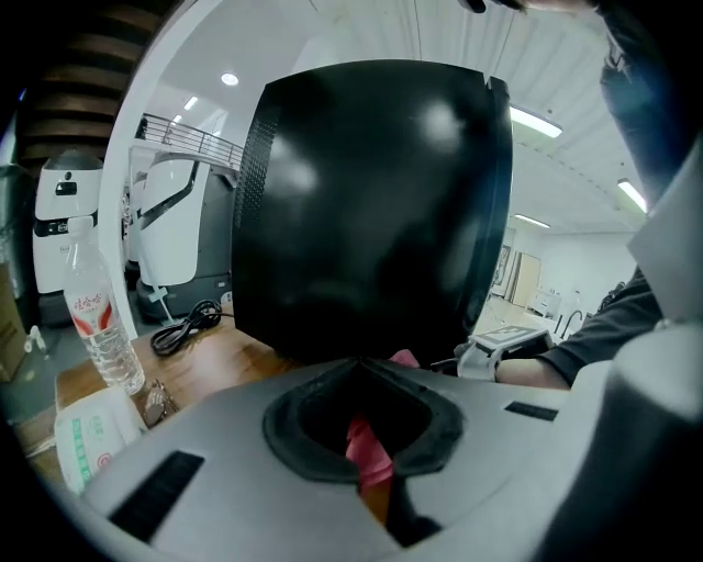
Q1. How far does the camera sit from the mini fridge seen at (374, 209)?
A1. Approximately 0.185 meters

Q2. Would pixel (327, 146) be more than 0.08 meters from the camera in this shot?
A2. Yes

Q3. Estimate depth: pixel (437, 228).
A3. Approximately 0.175 meters

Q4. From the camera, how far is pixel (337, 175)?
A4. Approximately 0.185 meters

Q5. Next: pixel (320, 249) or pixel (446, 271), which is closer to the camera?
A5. Pixel (446, 271)

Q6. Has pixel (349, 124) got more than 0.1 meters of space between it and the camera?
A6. Yes

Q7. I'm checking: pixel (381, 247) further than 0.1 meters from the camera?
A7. Yes

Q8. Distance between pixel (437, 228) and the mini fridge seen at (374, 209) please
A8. Approximately 0.077 meters

